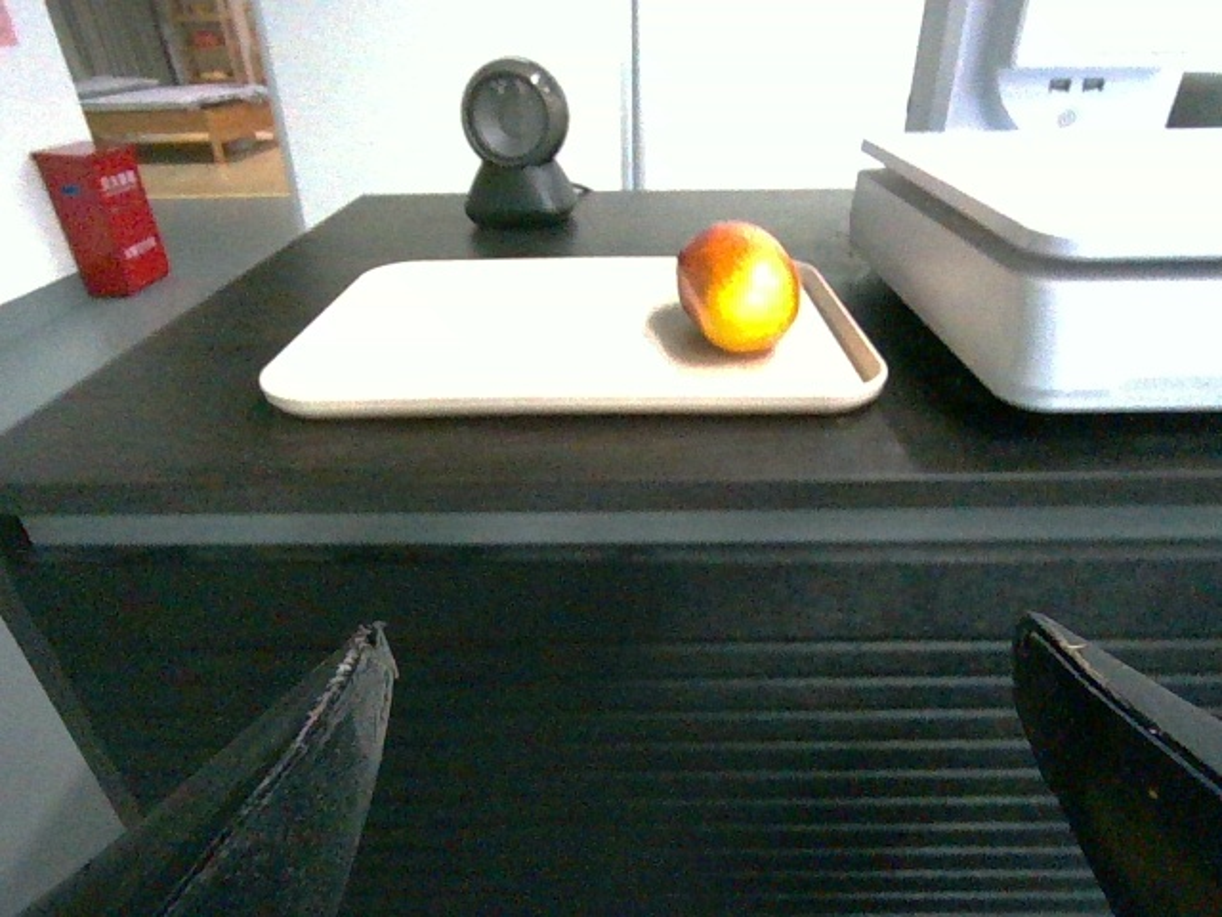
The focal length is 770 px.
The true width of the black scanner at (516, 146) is 8 cm.
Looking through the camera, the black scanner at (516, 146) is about 67 cm away.
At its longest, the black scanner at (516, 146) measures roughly 14 cm.
